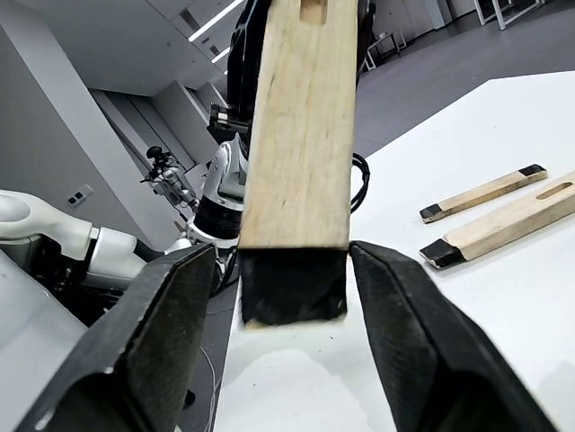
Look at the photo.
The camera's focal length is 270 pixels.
Input: The point at x=411, y=235 and the point at x=560, y=237: which of them is farther from the lens?
Output: The point at x=411, y=235.
Input: Is the point at x=312, y=307 less than 5.3cm away from where the picture was taken?
Output: No.
Input: ok so the point at x=441, y=220 and the point at x=526, y=233, which one is further away from the camera in this shot
Output: The point at x=441, y=220.
Input: Looking at this photo, what's the depth of the point at x=207, y=194?
Output: 30cm.
